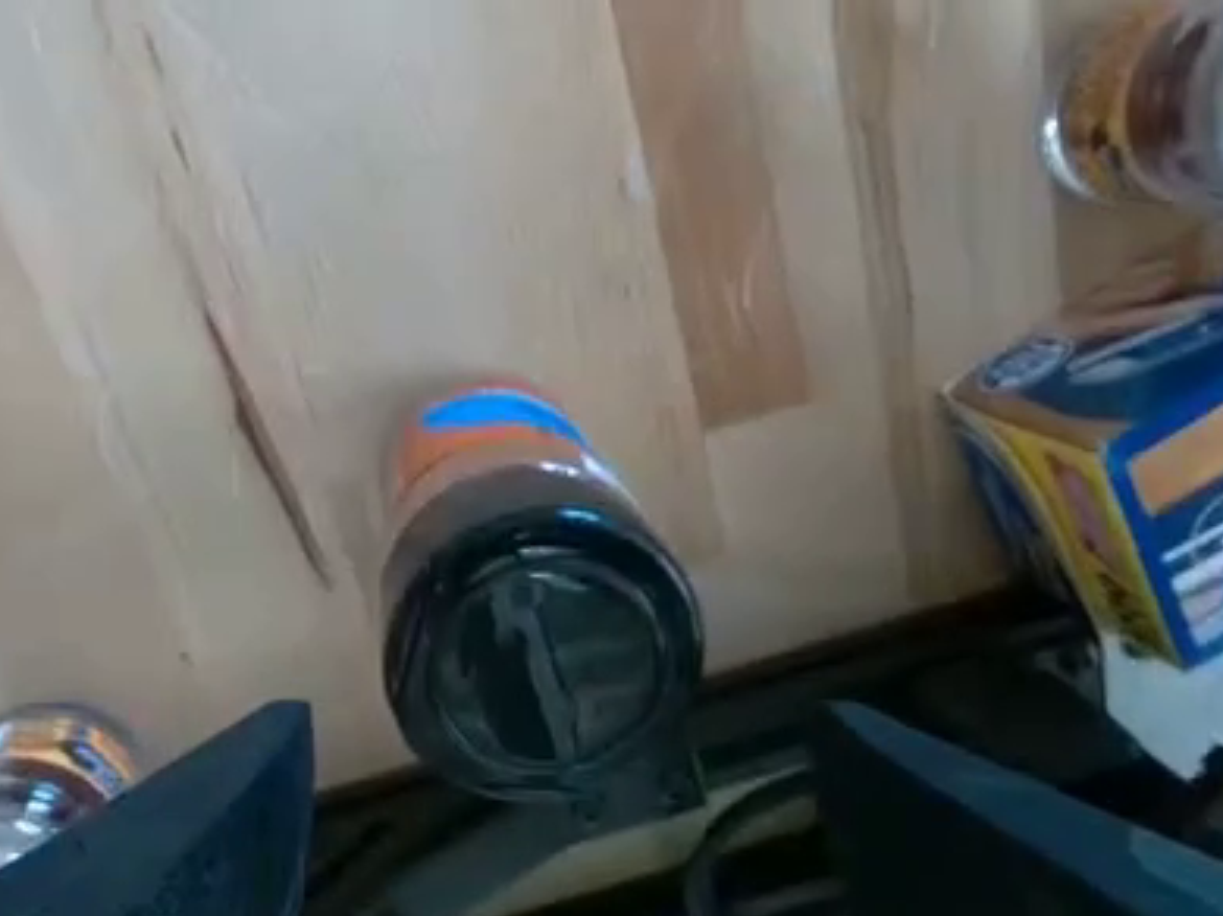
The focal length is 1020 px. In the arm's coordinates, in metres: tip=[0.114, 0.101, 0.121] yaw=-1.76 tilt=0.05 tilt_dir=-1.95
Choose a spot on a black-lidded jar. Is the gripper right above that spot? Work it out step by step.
Black-lidded jar: pixel (540, 610)
Going straight down, the gripper lands at: (540, 623)
Error right in the picture ≈ 0.000 m
Error up in the picture ≈ 0.001 m
Picture right, in the arm's axes = (cos(yaw), sin(yaw)) = (cos(-1.76), sin(-1.76)) = (-0.188, -0.982)
Picture up, in the arm's axes = (-sin(yaw), cos(yaw)) = (0.982, -0.188)
Move = error right × picture right + error up × picture up = 0.000 × (-0.188, -0.982) + 0.001 × (0.982, -0.188) = (0.001, 0.000) m
New position = tip + move = (0.114, 0.101) + (0.001, 0.000) = (0.115, 0.101) m
Length of the move = √(0.001² + 0.000²) = 0.001 m
Lined up (within 0.02 m)? 0.001 < 0.02, so yes
